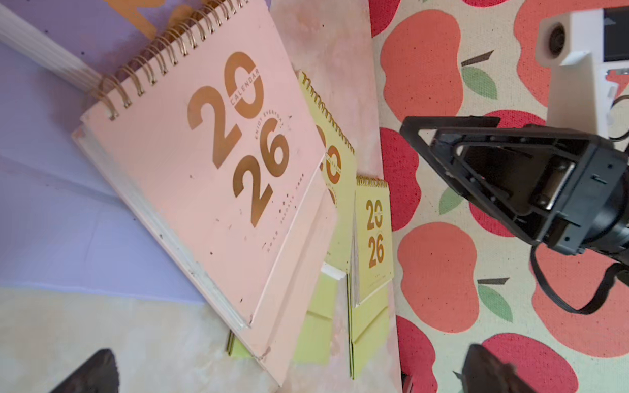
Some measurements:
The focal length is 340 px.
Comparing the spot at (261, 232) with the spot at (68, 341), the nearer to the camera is the spot at (68, 341).
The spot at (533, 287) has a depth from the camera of 0.584 metres.
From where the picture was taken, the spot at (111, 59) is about 0.135 metres away.
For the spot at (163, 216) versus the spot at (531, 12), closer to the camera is the spot at (163, 216).
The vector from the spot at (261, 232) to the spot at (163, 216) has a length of 0.073 metres.
